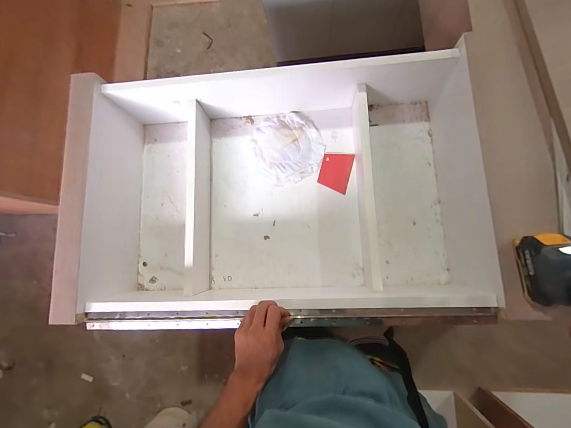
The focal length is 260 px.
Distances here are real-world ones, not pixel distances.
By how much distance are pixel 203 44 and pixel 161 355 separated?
63.16 inches

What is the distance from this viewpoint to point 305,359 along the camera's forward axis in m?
0.473

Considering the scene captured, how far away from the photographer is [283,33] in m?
1.133

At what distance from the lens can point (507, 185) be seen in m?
0.468

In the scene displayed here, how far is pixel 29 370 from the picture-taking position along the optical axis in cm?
110.0

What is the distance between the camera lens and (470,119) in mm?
513

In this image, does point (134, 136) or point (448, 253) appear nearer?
point (448, 253)

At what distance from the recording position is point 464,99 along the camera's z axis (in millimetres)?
530

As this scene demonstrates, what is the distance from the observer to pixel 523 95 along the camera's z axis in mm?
479

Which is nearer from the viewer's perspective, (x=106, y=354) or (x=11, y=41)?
(x=11, y=41)

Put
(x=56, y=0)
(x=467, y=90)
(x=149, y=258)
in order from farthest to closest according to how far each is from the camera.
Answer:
(x=56, y=0), (x=149, y=258), (x=467, y=90)

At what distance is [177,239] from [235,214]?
0.584 ft

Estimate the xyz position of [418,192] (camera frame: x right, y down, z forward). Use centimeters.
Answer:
(34.0, -5.5, 65.4)

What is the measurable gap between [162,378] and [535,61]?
164.7 cm

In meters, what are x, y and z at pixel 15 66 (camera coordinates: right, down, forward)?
(-1.018, -0.558, 0.988)

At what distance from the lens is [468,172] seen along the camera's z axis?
0.534 metres

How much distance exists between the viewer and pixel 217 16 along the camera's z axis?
1.332 m

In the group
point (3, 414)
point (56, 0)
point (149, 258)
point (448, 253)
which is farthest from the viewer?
point (3, 414)

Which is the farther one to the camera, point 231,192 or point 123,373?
point 123,373

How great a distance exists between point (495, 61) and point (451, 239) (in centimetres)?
37.6

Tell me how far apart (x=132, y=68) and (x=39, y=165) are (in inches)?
29.68

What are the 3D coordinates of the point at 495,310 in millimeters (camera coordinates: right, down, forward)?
(386, 177, 468)

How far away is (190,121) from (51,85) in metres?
0.964
